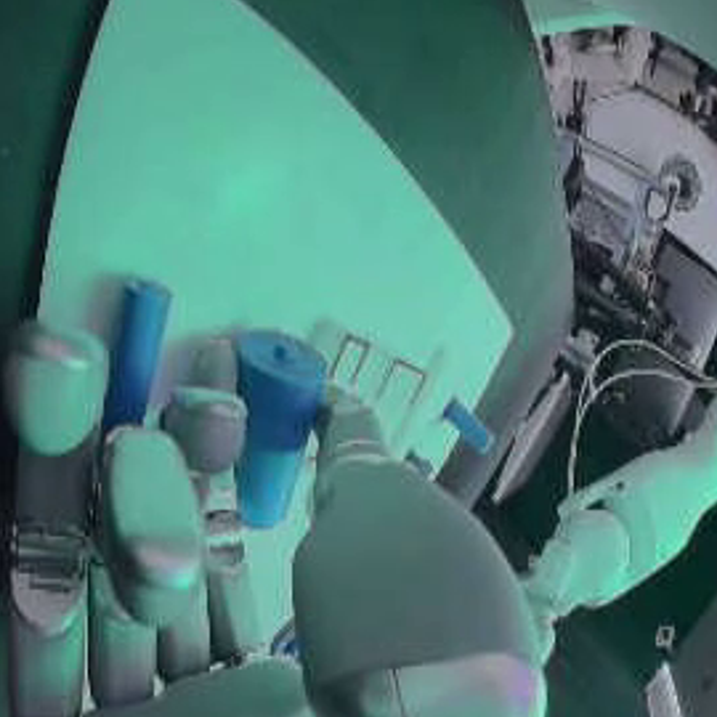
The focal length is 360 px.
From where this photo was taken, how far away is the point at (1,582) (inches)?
3.0
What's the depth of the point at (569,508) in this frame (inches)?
15.3
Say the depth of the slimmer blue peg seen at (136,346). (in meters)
0.082
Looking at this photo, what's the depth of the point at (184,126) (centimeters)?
8.7
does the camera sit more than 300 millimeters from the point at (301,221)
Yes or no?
no
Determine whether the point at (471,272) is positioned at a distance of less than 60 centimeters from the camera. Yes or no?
yes
